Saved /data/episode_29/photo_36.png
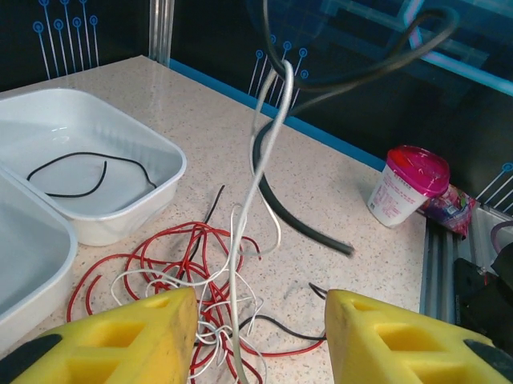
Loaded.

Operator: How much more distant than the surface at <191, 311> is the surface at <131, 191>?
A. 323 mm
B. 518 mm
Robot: A. 323 mm
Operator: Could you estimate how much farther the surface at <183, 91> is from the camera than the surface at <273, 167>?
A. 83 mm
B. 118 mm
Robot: B. 118 mm
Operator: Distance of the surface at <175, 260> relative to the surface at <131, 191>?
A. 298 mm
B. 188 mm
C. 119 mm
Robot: C. 119 mm
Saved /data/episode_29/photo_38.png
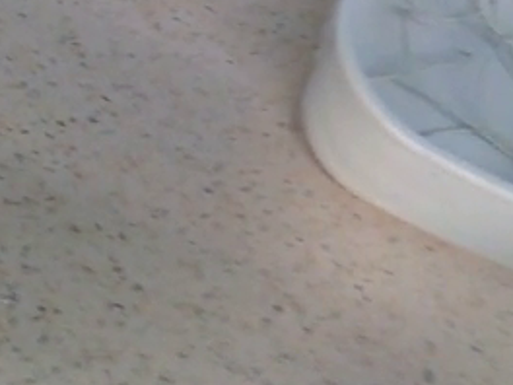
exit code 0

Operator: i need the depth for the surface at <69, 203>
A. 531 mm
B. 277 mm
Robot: B. 277 mm
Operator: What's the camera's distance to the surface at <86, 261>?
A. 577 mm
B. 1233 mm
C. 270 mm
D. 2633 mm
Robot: C. 270 mm
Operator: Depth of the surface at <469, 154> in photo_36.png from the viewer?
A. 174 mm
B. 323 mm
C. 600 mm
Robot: C. 600 mm
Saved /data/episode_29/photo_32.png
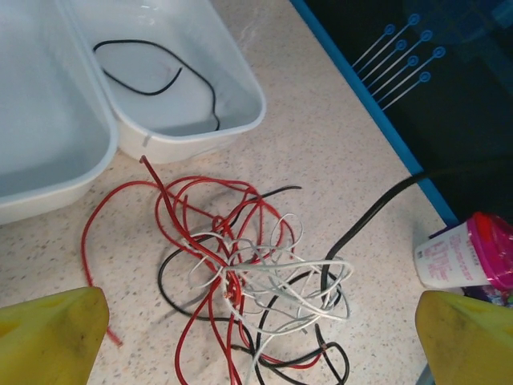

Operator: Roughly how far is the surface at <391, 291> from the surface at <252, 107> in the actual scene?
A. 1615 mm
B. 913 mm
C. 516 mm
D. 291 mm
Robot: D. 291 mm
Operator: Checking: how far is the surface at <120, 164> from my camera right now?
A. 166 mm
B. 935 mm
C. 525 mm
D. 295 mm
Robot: D. 295 mm
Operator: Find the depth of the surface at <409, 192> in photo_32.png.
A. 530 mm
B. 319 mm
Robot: A. 530 mm
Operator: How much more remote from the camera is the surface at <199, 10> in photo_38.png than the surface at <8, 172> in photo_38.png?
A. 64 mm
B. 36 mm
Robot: A. 64 mm
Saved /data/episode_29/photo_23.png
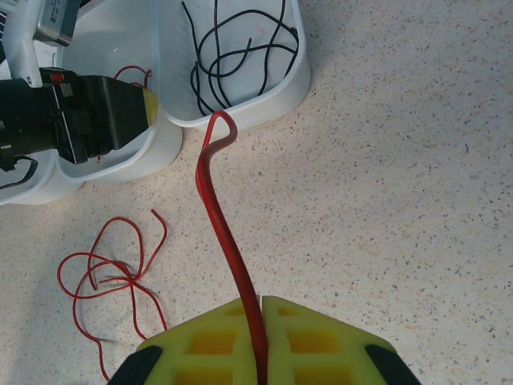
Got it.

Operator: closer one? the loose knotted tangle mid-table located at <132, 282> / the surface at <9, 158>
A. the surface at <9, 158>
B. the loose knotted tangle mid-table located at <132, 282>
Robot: A. the surface at <9, 158>
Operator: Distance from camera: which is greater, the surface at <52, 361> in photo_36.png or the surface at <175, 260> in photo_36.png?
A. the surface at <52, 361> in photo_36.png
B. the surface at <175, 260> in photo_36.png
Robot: B. the surface at <175, 260> in photo_36.png
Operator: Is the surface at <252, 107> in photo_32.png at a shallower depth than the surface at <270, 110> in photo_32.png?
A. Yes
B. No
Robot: A. Yes
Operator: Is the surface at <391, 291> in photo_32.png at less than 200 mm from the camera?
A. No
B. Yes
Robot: A. No
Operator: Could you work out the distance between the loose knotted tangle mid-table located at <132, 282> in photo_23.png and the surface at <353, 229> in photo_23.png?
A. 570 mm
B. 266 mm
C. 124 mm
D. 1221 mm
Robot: B. 266 mm
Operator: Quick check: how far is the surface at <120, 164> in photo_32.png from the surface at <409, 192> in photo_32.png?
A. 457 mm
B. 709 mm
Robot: A. 457 mm
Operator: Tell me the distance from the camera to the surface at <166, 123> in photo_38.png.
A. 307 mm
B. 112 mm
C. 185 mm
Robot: A. 307 mm
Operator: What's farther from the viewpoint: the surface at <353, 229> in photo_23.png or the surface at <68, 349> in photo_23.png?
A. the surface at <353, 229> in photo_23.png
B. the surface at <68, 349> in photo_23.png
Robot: B. the surface at <68, 349> in photo_23.png
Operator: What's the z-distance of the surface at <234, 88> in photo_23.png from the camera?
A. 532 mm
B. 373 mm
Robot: B. 373 mm
